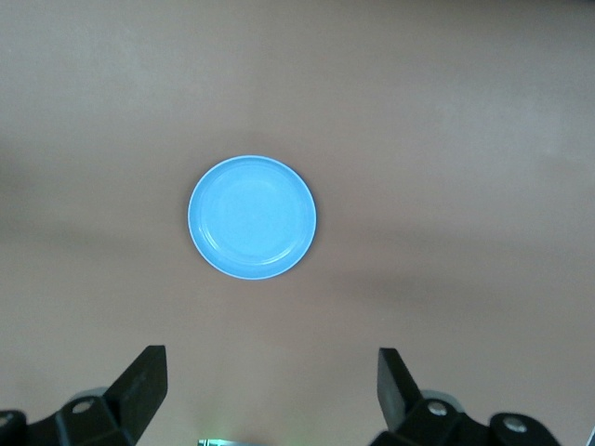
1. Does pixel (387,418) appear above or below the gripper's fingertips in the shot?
below
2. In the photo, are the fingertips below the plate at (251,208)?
yes
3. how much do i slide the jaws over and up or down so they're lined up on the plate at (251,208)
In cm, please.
6.2 left, then 3.7 up
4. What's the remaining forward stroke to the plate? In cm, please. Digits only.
41.6
